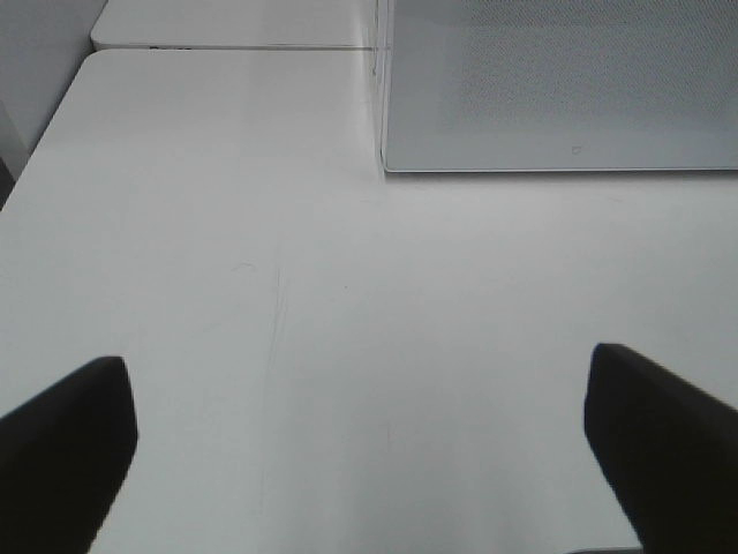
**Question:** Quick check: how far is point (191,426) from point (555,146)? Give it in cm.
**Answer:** roughly 38.5 centimeters

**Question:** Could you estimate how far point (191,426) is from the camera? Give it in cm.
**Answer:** roughly 38.6 centimeters

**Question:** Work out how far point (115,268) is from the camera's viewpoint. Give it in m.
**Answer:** roughly 0.479 meters

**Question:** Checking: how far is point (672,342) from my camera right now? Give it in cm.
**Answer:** roughly 42.9 centimeters

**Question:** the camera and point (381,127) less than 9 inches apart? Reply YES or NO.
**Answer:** NO

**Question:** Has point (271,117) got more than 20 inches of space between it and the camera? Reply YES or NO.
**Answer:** YES

